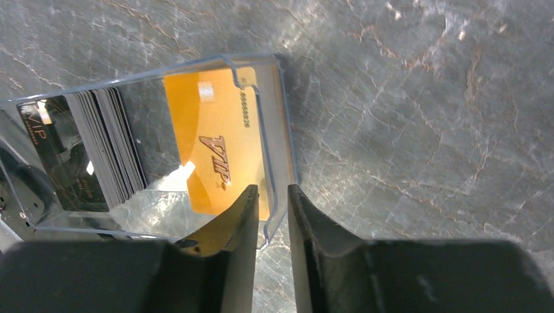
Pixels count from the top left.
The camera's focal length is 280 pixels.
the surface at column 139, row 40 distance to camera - 7.7 in
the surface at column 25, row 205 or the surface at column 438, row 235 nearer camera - The surface at column 438, row 235
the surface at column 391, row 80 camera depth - 6.0 in
